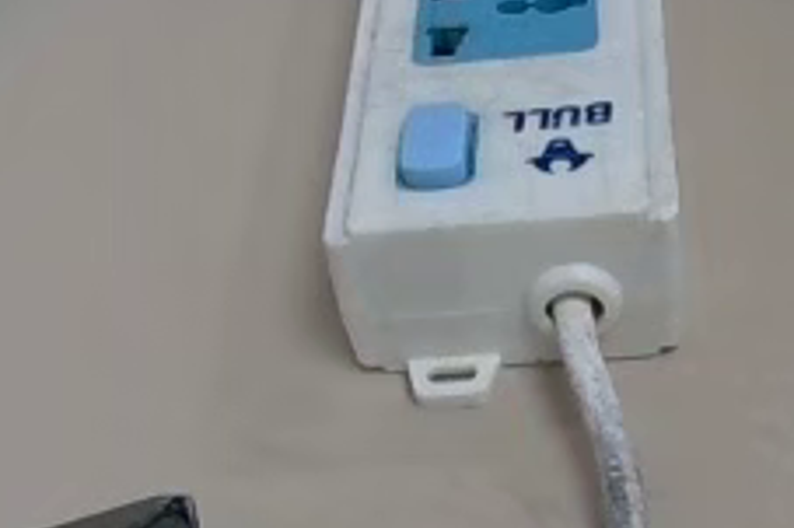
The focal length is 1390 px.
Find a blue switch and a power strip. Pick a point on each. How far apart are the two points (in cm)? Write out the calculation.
Blue switch: at (435, 159), depth ≈ 20.9 cm
Power strip: at (505, 187), depth ≈ 20.8 cm
Difference in the image plane ≈ 1.1 cm
Depth difference = 20.9 − 20.8 = 0.1 cm
Straight-line distance = √(difference in the image plane² + depth difference²) = √(1.1² + 0.1²) = 1.1 cm
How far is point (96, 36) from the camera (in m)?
0.314
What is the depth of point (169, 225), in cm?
26.7
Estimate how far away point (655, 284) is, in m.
0.213
